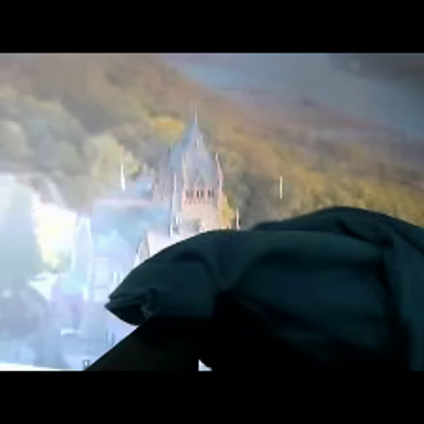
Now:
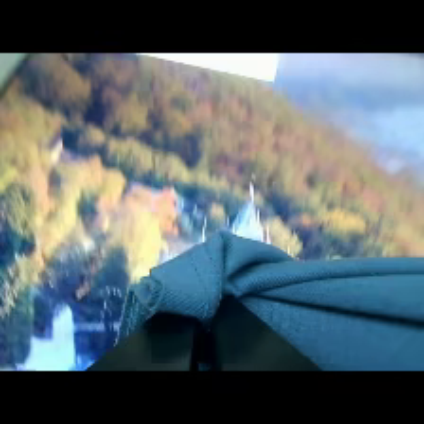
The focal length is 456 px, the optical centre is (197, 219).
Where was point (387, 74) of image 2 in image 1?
out of view
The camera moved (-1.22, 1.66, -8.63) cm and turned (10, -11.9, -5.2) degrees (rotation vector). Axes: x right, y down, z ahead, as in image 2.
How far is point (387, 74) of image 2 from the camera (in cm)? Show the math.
Match in image 1: out of view, so can't triangulate
Depth by eye ~ 73.1 cm
